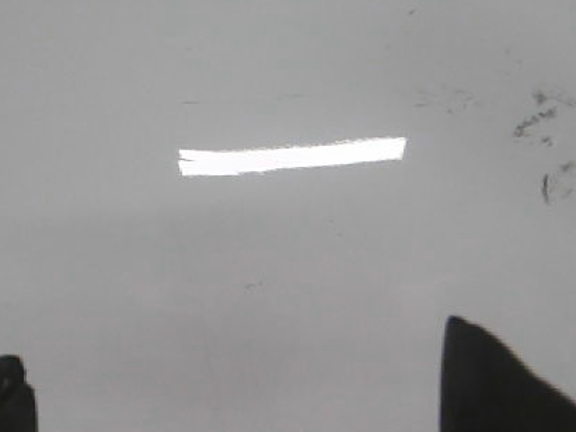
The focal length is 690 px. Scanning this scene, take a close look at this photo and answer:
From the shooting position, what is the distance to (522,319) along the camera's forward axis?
1.223 feet

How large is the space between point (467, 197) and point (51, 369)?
23.8 centimetres

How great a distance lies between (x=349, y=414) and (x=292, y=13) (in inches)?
8.35

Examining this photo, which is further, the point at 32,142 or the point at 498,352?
the point at 32,142

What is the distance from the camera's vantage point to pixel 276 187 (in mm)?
364

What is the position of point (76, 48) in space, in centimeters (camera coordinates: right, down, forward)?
(-11.1, -8.8, 35.6)

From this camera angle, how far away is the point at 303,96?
363 mm

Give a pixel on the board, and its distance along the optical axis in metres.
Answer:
[205,17], 0.359 metres

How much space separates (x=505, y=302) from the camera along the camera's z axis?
0.372 m

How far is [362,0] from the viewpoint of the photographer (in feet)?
1.189

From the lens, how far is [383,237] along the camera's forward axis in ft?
1.208

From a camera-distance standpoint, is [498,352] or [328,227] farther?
[328,227]

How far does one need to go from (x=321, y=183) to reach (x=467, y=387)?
260mm

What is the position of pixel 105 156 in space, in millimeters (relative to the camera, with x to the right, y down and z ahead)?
(-96, -32, 359)

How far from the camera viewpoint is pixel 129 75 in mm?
358

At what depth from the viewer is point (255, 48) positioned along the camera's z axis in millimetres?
361

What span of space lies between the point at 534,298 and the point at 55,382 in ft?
0.839
